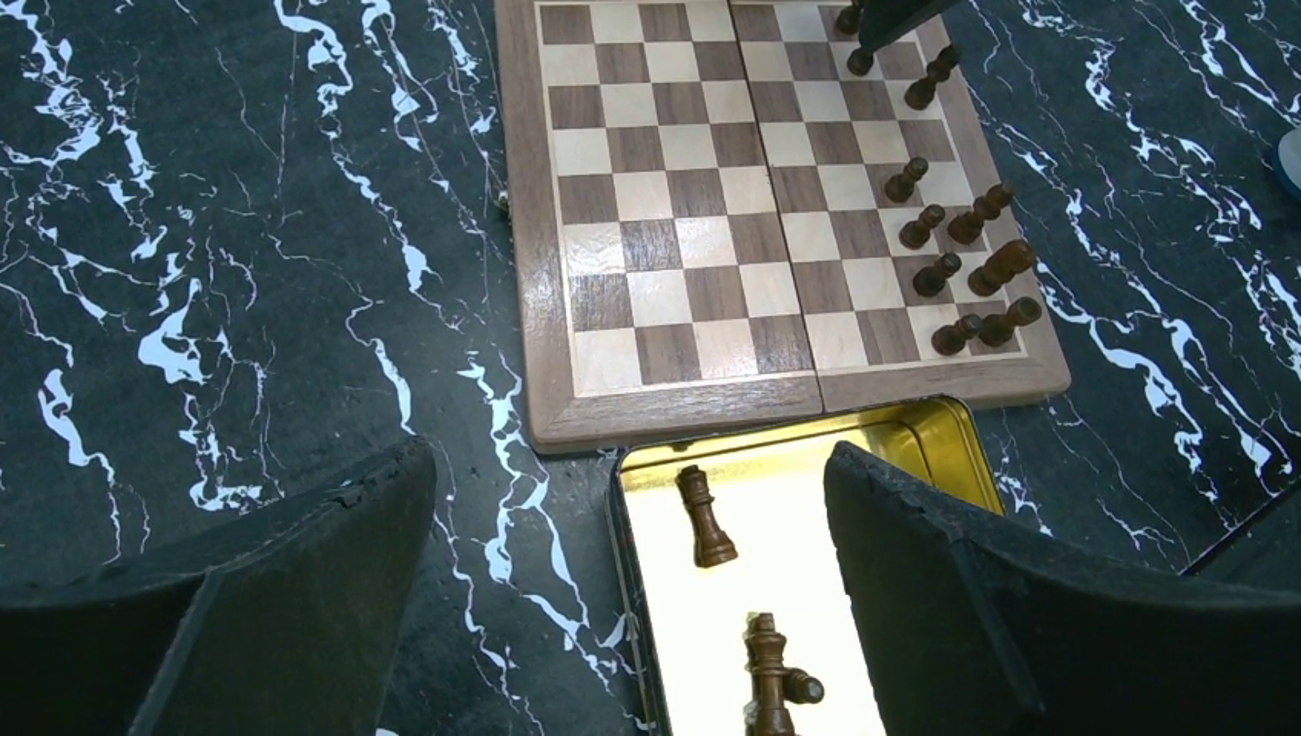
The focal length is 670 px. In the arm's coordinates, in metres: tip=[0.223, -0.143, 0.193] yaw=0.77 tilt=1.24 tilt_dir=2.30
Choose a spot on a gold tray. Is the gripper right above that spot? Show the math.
Gold tray: pixel (689, 604)
Going straight down, the gripper lands at: (583, 543)
Gap right in the image ≈ 0.051 m
Gap up in the image ≈ -0.028 m
Image right, in the arm's axes = (cos(yaw), sin(yaw)) = (cos(0.77), sin(0.77)) = (0.718, 0.696)
Image up, in the arm's axes = (-sin(yaw), cos(yaw)) = (-0.696, 0.718)
Move = gap right · image right + gap up · image up = 0.051 · (0.718, 0.696) + (-0.028) · (-0.696, 0.718) = (0.056, 0.015) m
New position = tip + move = (0.223, -0.143) + (0.056, 0.015) = (0.279, -0.128) m
Length of the move = √(0.056² + 0.015²) = 0.058 m
Lined up (within 0.02 m)? 0.058 ≥ 0.02, so no
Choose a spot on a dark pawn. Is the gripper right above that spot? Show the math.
Dark pawn: pixel (915, 236)
Going straight down, the gripper lands at: (583, 543)
Gap right in the image ≈ 0.175 m
Gap up in the image ≈ 0.162 m
Image right, in the arm's axes = (cos(yaw), sin(yaw)) = (cos(0.77), sin(0.77)) = (0.718, 0.696)
Image up, in the arm's axes = (-sin(yaw), cos(yaw)) = (-0.696, 0.718)
Move = gap right · image right + gap up · image up = 0.175 · (0.718, 0.696) + 0.162 · (-0.696, 0.718) = (0.013, 0.238) m
New position = tip + move = (0.223, -0.143) + (0.013, 0.238) = (0.236, 0.095) m
Length of the move = √(0.013² + 0.238²) = 0.238 m
Lined up (within 0.02 m)? 0.238 ≥ 0.02, so no
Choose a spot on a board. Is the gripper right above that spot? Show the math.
Board: pixel (724, 313)
Going straight down, the gripper lands at: (583, 543)
Gap right in the image ≈ 0.067 m
Gap up in the image ≈ 0.112 m
Image right, in the arm's axes = (cos(yaw), sin(yaw)) = (cos(0.77), sin(0.77)) = (0.718, 0.696)
Image up, in the arm's axes = (-sin(yaw), cos(yaw)) = (-0.696, 0.718)
Move = gap right · image right + gap up · image up = 0.067 · (0.718, 0.696) + 0.112 · (-0.696, 0.718) = (-0.030, 0.127) m
New position = tip + move = (0.223, -0.143) + (-0.030, 0.127) = (0.193, -0.016) m
Length of the move = √((-0.030)² + 0.127²) = 0.130 m
Lined up (within 0.02 m)? 0.130 ≥ 0.02, so no
